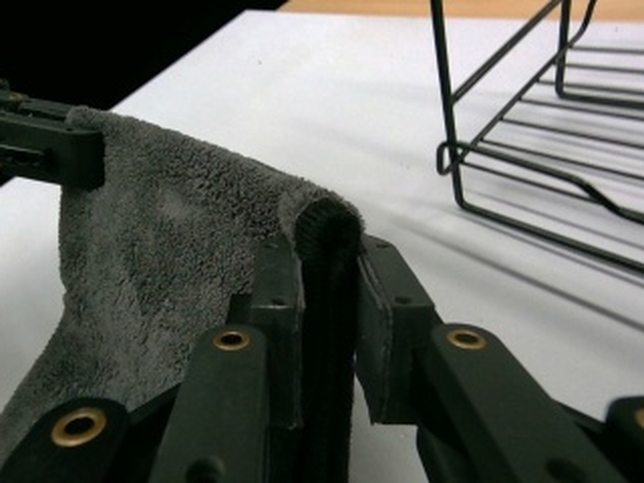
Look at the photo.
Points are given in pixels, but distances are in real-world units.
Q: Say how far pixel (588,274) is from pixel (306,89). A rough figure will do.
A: Around 27 centimeters, point to point.
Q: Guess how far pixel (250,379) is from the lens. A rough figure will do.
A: I'd say 6 centimeters.
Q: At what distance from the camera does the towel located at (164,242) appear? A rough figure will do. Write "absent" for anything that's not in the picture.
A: The depth is 15 centimeters.
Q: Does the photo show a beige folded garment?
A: no
